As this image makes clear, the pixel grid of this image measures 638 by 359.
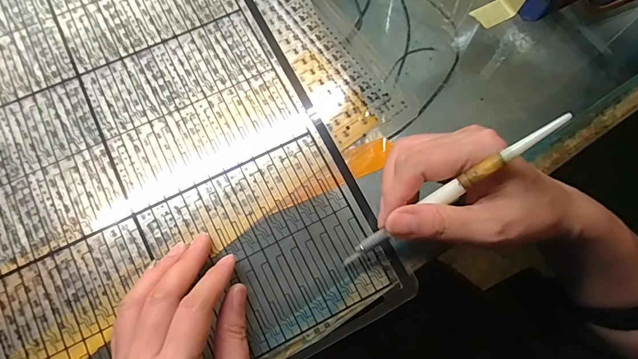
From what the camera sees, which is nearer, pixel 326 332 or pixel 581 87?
pixel 326 332

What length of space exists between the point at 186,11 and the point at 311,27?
0.103m

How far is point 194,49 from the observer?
1.002 ft

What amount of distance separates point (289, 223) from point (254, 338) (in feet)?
0.255

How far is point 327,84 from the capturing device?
0.296 meters

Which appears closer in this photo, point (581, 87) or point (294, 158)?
point (294, 158)

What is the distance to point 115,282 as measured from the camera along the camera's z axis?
25.0 centimetres

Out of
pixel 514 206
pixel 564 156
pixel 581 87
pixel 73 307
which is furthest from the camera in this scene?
pixel 581 87

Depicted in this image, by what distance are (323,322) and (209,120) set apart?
0.165 metres

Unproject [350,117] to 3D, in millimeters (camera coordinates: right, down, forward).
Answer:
(23, -46, 287)

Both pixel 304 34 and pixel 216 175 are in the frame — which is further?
pixel 304 34

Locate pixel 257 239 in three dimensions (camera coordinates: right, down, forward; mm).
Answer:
(-42, 41, 260)

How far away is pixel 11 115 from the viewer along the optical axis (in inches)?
11.25

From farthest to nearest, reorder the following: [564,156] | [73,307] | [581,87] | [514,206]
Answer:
[581,87] → [564,156] → [73,307] → [514,206]

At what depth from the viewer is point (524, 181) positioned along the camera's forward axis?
21.4cm

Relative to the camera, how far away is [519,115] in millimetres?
494

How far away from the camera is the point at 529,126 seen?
0.493 m

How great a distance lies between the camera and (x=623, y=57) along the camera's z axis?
1.616 ft

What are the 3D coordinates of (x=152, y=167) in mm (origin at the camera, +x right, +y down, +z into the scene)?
(-118, -8, 272)

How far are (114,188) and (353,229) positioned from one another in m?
0.169

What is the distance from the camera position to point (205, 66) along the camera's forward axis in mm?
300

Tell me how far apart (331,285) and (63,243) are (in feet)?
0.596

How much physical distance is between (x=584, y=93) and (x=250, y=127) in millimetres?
465
